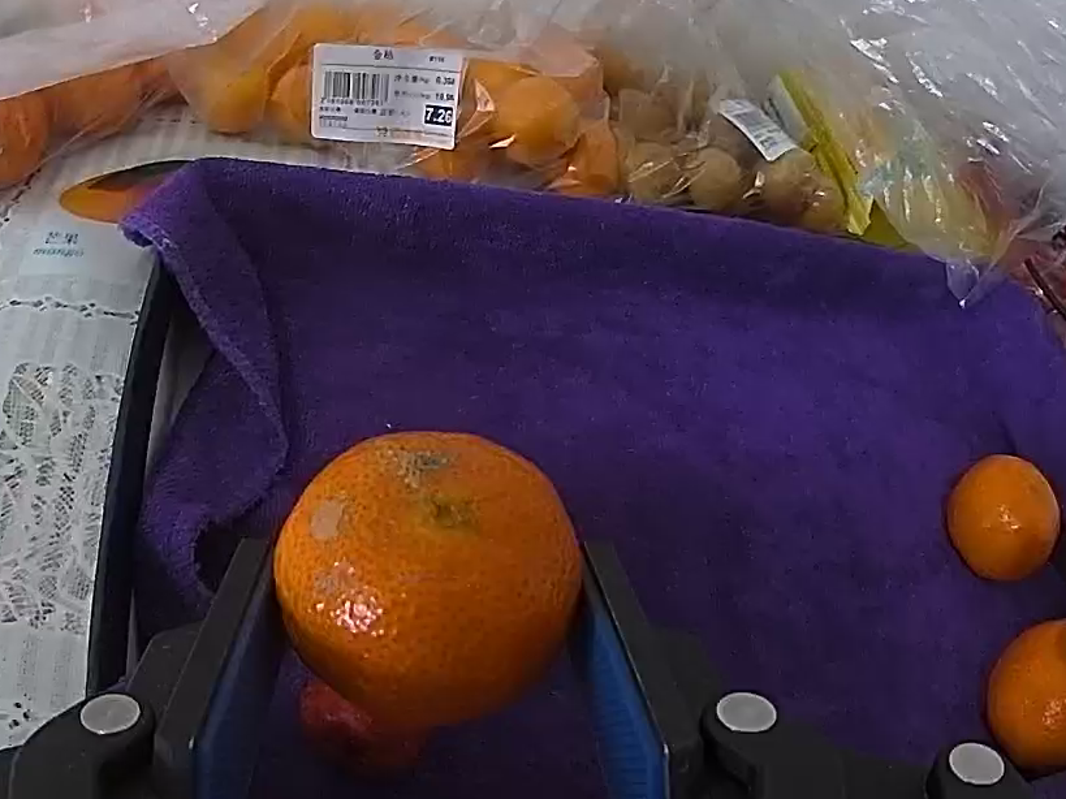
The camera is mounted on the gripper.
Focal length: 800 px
The Euclidean distance from the small red fruit at <355, 737> to the stemmed mandarin at <1054, 694> measures 7.0 inches.
Width-wise, the large mandarin at <427, 581> comes in at 1.6 inches.
In the comparison between the purple towel and the large mandarin at <427, 581>, the closer to the camera is the large mandarin.
